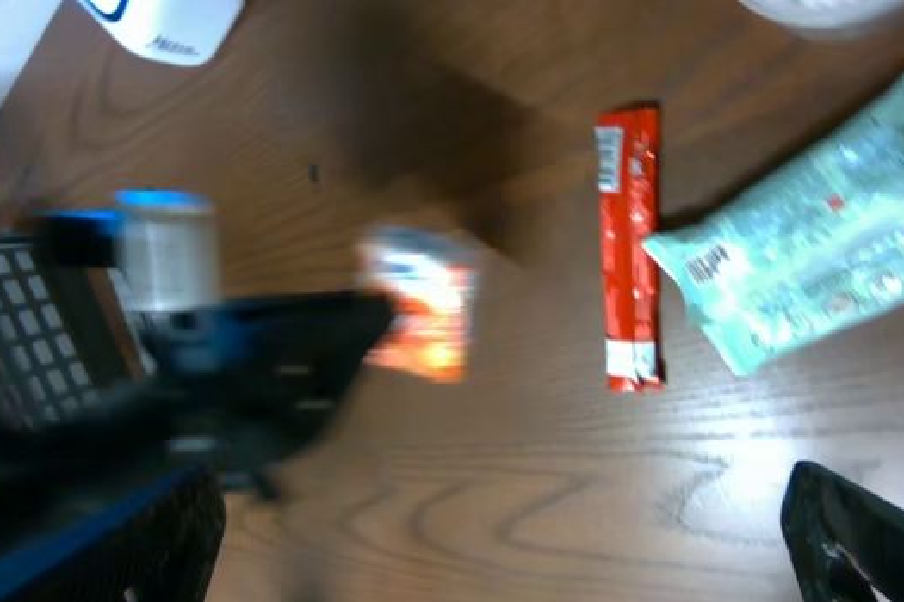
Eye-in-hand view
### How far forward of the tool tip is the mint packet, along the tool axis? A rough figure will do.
The approach-axis offset between the TCP and the mint packet is 0.15 m.

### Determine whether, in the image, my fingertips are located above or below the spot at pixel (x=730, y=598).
In the image, the fingertips are above the spot at pixel (x=730, y=598).

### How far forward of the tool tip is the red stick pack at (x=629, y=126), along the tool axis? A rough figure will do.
The approach-axis offset between the TCP and the red stick pack is 0.22 m.

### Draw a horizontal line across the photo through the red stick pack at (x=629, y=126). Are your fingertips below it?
Yes.

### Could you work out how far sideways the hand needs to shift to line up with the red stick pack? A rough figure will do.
The arm's lateral step to align the jaws with the red stick pack is 0.07 m right.

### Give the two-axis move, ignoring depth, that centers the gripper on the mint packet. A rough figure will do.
Depth aside, aligning with the mint packet needs a move of 0.15 m right and 0.01 m up.

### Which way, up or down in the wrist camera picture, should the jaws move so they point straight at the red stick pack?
From the wrist cam's viewpoint, getting the tool on the red stick pack means going up.

